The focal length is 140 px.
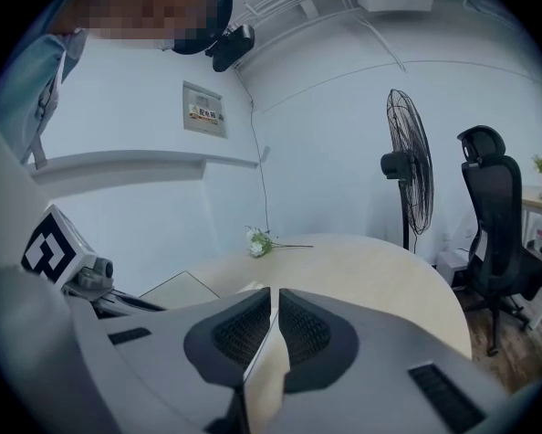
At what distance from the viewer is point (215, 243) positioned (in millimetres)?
1206

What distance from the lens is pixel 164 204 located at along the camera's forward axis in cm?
87.2

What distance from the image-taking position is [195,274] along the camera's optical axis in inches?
22.62

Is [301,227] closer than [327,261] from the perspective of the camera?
No

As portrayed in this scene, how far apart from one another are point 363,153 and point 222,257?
1.518 meters

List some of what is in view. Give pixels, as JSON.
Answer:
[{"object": "pedestal fan", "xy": [409, 158]}, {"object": "black office chair", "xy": [491, 223]}]

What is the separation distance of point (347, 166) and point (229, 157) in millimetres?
1171

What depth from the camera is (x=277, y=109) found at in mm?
1457

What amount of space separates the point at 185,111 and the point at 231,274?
1.337m

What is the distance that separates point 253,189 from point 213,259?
3.234 ft

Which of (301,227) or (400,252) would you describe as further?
(301,227)

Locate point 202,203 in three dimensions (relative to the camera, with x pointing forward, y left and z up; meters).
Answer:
(1.140, 0.605, 0.121)

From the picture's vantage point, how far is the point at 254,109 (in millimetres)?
1602

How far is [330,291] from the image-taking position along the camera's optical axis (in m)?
0.294

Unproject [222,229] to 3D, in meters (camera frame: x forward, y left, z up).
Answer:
(1.196, 0.437, -0.114)

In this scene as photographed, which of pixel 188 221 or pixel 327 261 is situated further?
pixel 188 221

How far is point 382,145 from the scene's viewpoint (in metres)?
1.011

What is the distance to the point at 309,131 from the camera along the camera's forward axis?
4.416 ft
